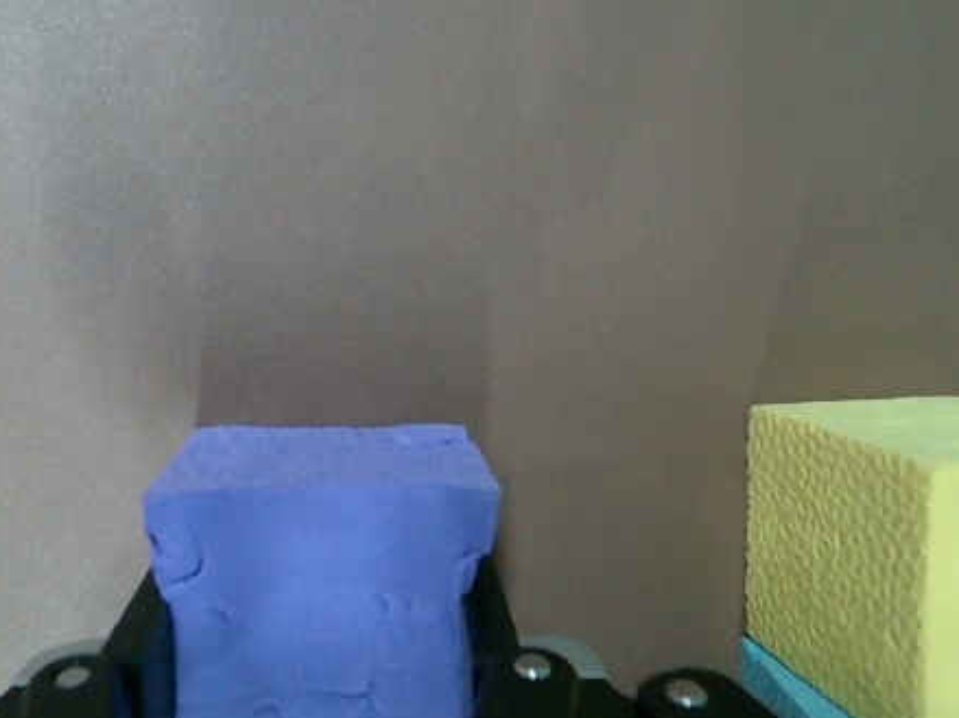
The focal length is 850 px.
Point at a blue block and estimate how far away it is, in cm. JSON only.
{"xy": [315, 551], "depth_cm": 13.6}
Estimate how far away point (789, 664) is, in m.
0.20
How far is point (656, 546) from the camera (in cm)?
21.1
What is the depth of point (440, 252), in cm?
19.7
